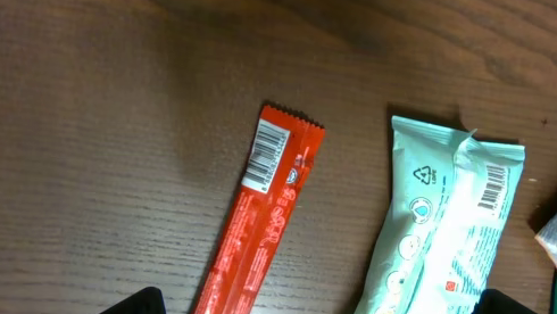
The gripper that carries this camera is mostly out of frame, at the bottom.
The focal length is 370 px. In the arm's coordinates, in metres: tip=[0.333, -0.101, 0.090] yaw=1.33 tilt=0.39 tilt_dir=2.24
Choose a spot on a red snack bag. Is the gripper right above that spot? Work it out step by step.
Red snack bag: pixel (287, 140)
Spot straight below the gripper: (268, 219)
Error right in the picture: about 0.010 m
Error up in the picture: about 0.039 m
Picture right, in the arm's axes = (cos(yaw), sin(yaw)) = (cos(1.33), sin(1.33)) = (0.238, 0.971)
Picture up, in the arm's axes = (-sin(yaw), cos(yaw)) = (-0.971, 0.238)
Move = error right * picture right + error up * picture up = 0.010 * (0.238, 0.971) + 0.039 * (-0.971, 0.238) = (-0.035, 0.019) m
New position = tip + move = (0.333, -0.101) + (-0.035, 0.019) = (0.298, -0.082) m
Distance to move = sqrt((-0.035)^2 + 0.019^2) = 0.040 m
Lined up (within 0.02 m)? 0.040 >= 0.02, so no
